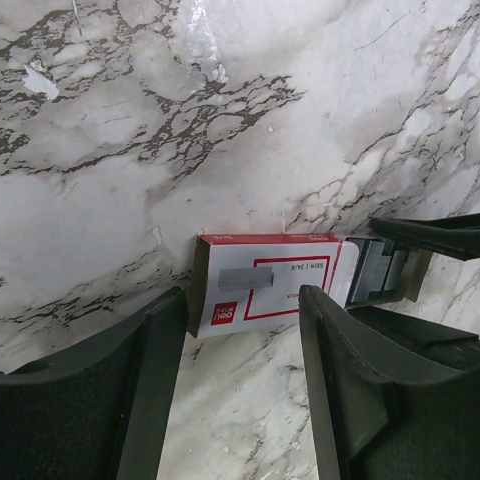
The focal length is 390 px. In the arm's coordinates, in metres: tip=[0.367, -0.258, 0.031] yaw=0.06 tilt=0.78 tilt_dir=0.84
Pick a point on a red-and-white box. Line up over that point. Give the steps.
Red-and-white box: pixel (249, 277)
Where the gripper would land: (238, 291)
Offset right in the image ≈ 0.005 m
Offset up in the image ≈ 0.005 m
Image right, in the arm's axes = (cos(yaw), sin(yaw)) = (cos(0.06), sin(0.06)) = (0.998, 0.060)
Image up, in the arm's axes = (-sin(yaw), cos(yaw)) = (-0.060, 0.998)
Move = offset right × image right + offset up × image up = 0.005 × (0.998, 0.060) + 0.005 × (-0.060, 0.998) = (0.005, 0.005) m
Target = tip + move = (0.367, -0.258) + (0.005, 0.005) = (0.372, -0.253) m
Distance to move = √(0.005² + 0.005²) = 0.007 m
Lined up before the move (within 0.02 m)? 0.007 < 0.02, so yes
